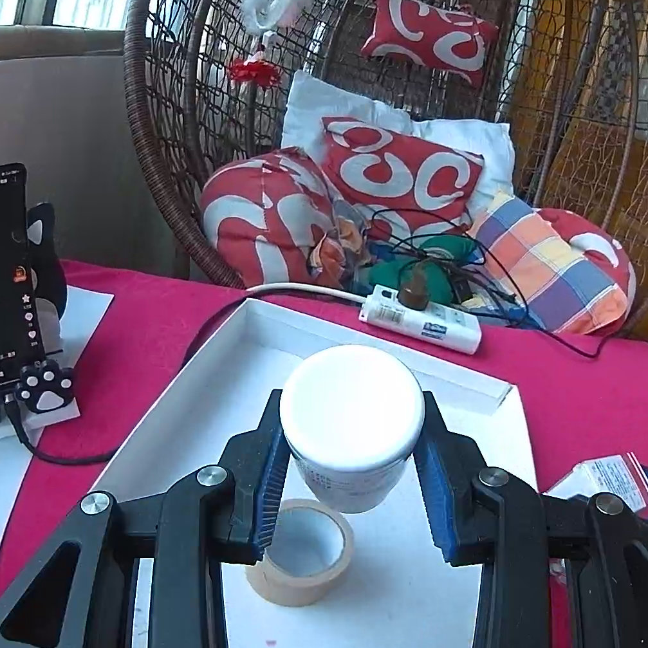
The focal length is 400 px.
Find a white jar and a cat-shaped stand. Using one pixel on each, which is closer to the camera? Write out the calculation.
White jar: at (352, 422), depth: about 9.2 cm
Cat-shaped stand: at (51, 278), depth: about 25.2 cm
Compare the depths: 9.2 < 25.2
Answer: white jar
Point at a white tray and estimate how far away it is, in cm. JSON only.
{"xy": [252, 332], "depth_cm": 34.9}
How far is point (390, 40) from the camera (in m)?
0.773
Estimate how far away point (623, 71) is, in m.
0.652
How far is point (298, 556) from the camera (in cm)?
16.4
